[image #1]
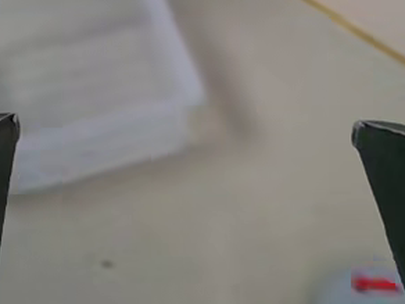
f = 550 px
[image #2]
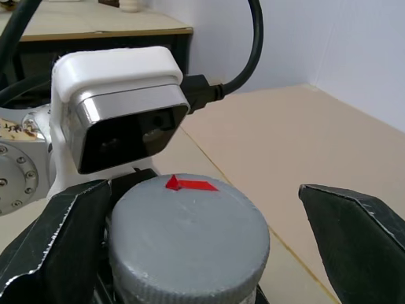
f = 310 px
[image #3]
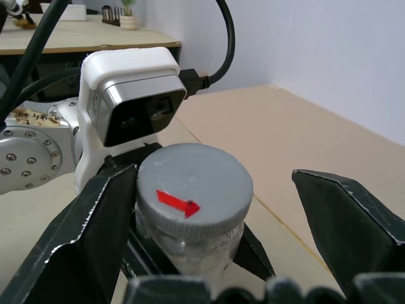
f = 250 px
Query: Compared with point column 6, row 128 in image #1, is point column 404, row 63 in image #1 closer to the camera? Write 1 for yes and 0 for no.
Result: 0
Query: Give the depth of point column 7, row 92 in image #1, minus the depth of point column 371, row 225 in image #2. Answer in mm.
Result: 220
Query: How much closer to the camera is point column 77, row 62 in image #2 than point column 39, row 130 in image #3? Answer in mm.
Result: 66
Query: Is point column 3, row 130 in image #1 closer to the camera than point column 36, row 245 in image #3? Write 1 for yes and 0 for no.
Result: 0
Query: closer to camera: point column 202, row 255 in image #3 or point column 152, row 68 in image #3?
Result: point column 202, row 255 in image #3
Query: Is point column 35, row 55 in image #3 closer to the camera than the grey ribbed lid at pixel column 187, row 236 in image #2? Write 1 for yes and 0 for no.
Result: 0
